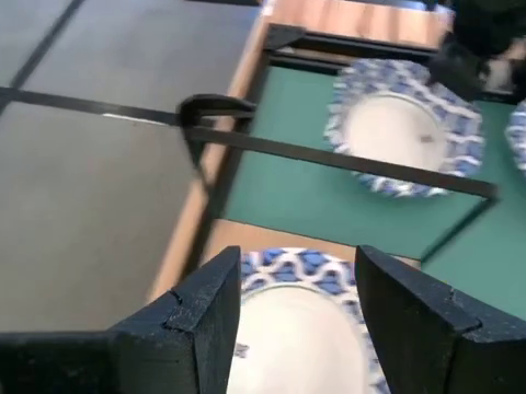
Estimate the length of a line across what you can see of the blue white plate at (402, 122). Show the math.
Physical size ≈ 17.9 cm
Edges: (333, 99), (480, 127)
Size in the image = sqrt((480 - 333)^2 + (127 - 99)^2) = 150 px
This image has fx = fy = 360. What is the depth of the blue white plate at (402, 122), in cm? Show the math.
Depth = focal length * physical size / size in the image = 360 * 17.9 / 150 = 43.0 cm
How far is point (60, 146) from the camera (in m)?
1.451
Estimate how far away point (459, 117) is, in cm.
43.9
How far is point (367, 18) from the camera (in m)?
0.593
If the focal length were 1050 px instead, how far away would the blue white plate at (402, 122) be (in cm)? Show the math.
Depth = focal length * physical size / size in the image = 1050 * 17.9 / 150 = 125.3 cm
